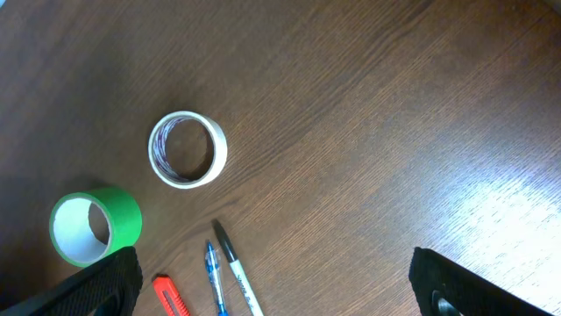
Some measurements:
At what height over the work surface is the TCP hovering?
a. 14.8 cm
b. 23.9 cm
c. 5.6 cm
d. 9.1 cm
b
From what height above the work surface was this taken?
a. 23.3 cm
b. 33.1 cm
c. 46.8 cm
b
